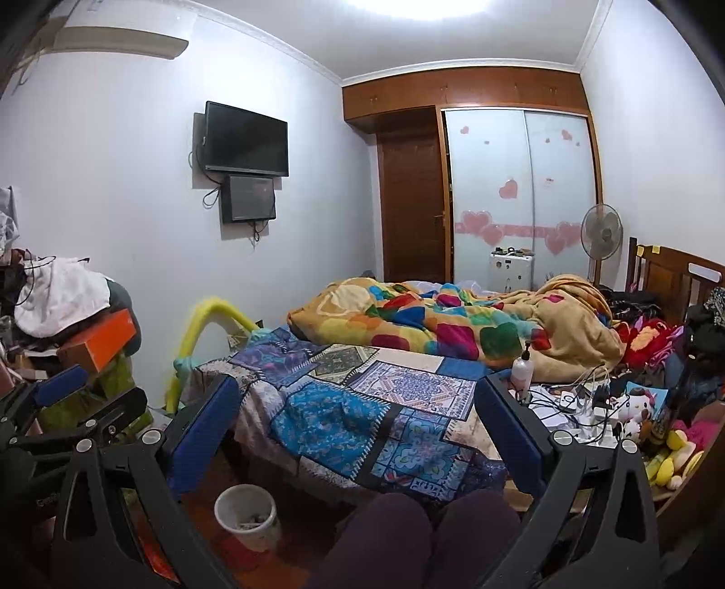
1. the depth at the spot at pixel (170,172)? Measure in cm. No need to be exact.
It's roughly 111 centimeters from the lens.
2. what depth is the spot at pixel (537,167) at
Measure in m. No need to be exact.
The spot at pixel (537,167) sits about 1.89 meters away.
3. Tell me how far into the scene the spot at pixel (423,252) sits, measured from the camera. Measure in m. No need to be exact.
3.18 meters, roughly.
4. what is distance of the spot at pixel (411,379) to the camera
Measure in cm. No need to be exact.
It's about 74 centimeters away.
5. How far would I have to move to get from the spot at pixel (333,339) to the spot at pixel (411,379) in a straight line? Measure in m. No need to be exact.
Just about 0.41 meters.
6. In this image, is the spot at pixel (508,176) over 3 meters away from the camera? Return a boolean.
false
